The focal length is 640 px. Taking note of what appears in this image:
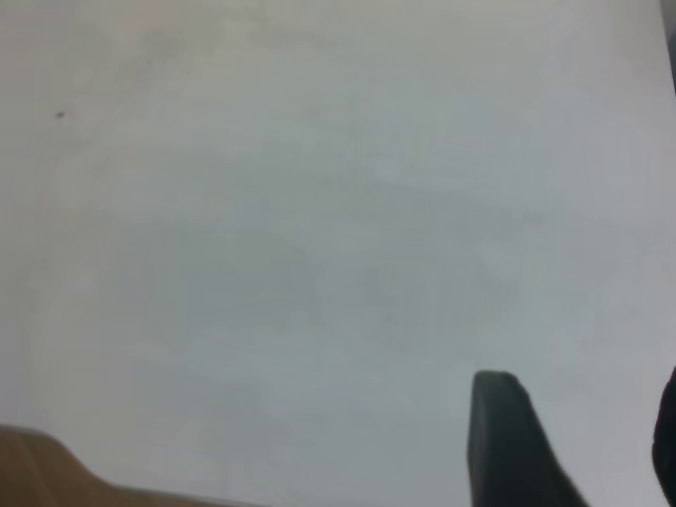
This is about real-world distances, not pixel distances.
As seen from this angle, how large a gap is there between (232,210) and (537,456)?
410 mm

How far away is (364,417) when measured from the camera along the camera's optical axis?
0.42 metres

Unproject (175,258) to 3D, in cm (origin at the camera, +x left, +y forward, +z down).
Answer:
(11.3, 46.4, -0.1)

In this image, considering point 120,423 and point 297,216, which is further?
point 297,216

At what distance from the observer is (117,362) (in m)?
0.43

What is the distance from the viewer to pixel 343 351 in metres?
0.44

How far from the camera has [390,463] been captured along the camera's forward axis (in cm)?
40.7

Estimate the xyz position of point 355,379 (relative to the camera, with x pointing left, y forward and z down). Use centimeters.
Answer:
(-1.6, 43.1, 8.1)

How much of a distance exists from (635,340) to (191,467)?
0.31 m

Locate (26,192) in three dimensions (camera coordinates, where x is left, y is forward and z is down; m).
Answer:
(0.227, 0.482, -0.049)

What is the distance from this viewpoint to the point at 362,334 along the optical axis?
44.6cm

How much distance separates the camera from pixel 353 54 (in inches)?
22.30

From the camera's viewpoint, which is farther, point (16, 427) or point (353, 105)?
point (353, 105)

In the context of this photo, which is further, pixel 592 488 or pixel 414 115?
pixel 414 115

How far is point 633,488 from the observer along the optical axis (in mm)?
409

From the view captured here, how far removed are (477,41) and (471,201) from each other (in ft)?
0.56

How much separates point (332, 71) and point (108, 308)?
274 millimetres

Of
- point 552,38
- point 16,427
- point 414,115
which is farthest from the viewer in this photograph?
point 552,38

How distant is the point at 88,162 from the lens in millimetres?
497

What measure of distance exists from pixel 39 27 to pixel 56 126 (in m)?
0.11

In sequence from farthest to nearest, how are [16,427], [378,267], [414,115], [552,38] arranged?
1. [552,38]
2. [414,115]
3. [378,267]
4. [16,427]

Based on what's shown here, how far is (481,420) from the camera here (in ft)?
0.37

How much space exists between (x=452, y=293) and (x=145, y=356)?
21.8 centimetres
